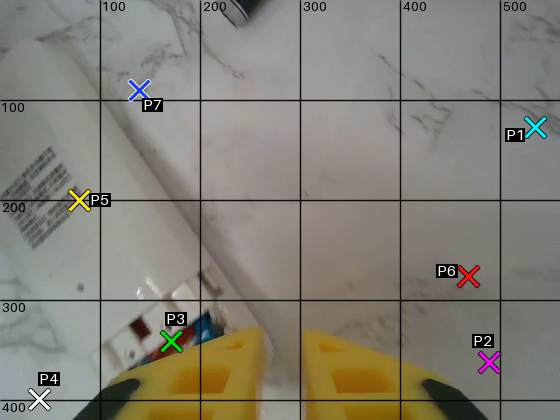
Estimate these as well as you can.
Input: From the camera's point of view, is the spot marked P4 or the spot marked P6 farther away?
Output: The spot marked P4.
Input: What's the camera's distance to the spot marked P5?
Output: 4.0 inches.
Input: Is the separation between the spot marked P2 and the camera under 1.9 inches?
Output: No.
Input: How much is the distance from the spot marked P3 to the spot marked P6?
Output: 3.4 inches.
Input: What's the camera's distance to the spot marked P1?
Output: 3.6 inches.
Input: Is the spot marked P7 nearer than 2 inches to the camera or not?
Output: No.
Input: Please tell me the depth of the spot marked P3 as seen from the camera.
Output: 3.9 inches.
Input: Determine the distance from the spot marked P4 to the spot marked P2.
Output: 6.1 inches.
